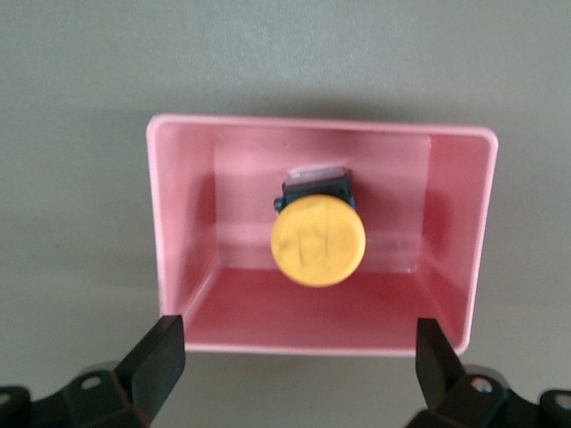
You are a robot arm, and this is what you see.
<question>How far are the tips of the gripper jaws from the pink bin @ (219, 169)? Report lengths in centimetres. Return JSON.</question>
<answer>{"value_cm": 10.8}</answer>
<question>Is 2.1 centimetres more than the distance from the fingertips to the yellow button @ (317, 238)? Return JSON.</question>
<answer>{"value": false}</answer>
